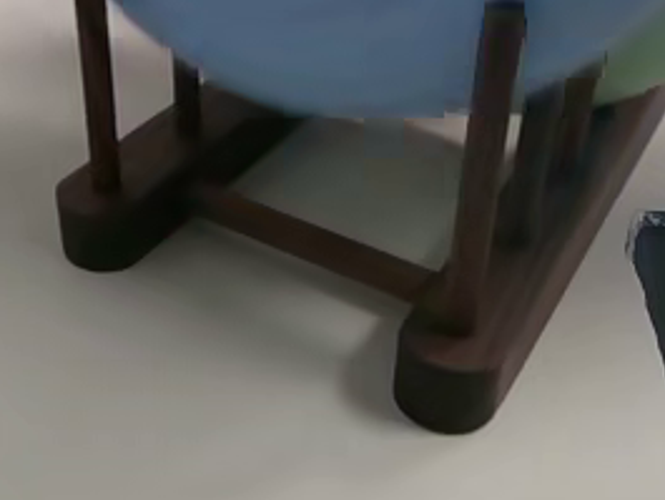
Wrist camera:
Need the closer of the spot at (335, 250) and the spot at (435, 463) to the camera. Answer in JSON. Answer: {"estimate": "spot at (435, 463)"}
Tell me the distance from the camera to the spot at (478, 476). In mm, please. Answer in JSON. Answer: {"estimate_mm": 226}
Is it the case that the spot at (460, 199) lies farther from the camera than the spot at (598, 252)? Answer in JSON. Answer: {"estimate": false}
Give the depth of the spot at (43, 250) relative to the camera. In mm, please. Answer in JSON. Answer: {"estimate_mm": 278}
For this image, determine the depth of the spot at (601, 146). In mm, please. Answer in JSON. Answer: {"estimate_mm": 299}
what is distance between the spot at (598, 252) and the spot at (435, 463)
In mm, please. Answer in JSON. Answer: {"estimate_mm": 95}
